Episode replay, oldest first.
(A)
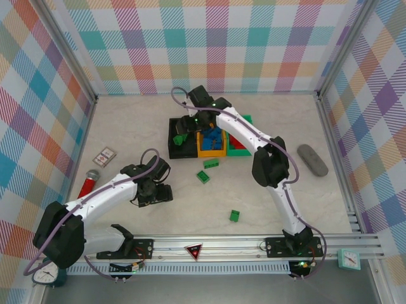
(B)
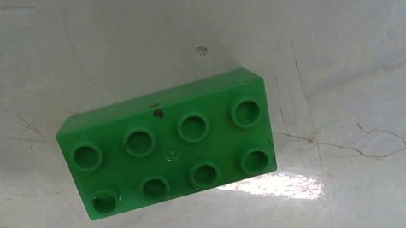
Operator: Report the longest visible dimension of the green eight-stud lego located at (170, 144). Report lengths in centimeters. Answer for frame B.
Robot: 6.2
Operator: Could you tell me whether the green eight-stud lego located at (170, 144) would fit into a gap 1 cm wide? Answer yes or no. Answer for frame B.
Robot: No.
